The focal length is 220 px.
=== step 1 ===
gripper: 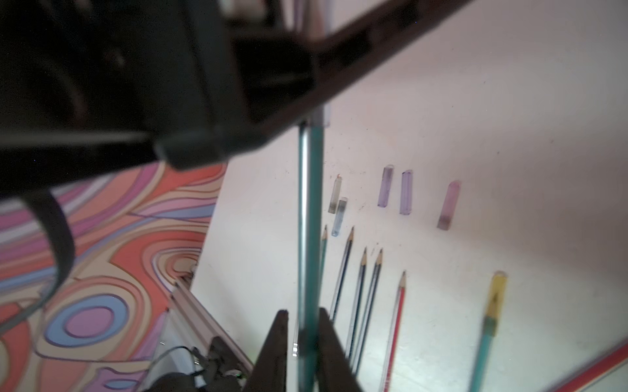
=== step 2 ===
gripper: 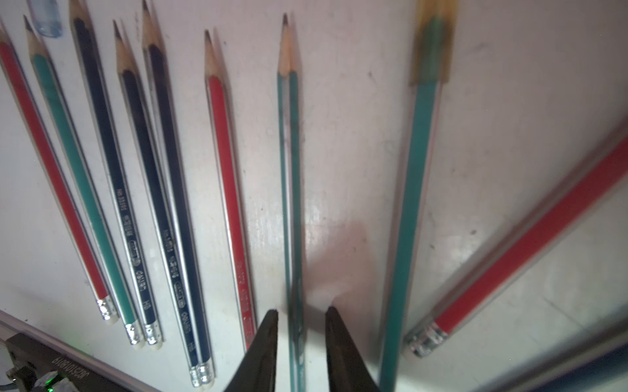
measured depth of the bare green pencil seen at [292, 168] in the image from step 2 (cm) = 8.5
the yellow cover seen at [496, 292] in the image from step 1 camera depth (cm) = 19.9
